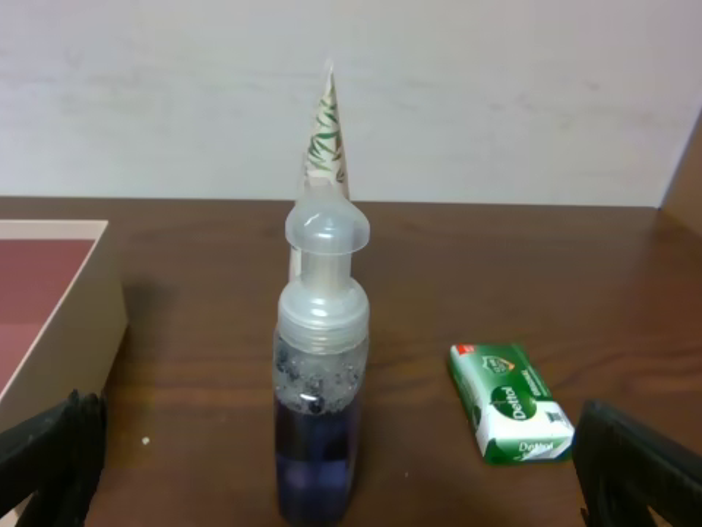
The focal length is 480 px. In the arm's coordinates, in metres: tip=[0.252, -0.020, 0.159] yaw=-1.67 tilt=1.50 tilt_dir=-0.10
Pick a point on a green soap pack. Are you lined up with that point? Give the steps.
Green soap pack: pixel (522, 426)
Spot straight below the gripper: below the picture
Offset right in the picture ~ 0.112 m
Offset up in the picture ~ 0.135 m
Picture right, in the arm's axes = (cos(yaw), sin(yaw)) = (cos(-1.67), sin(-1.67)) = (-0.099, -0.995)
Picture up, in the arm's axes = (-sin(yaw), cos(yaw)) = (0.995, -0.099)
Move = offset right * picture right + offset up * picture up = 0.112 * (-0.099, -0.995) + 0.135 * (0.995, -0.099) = (0.123, -0.125) m
Goal = tip + move = (0.252, -0.020) + (0.123, -0.125) = (0.375, -0.145) m
Length of the move = sqrt(0.123**2 + (-0.125)**2) = 0.175 m
Lined up (within 0.02 m)? 0.175 >= 0.02, so no
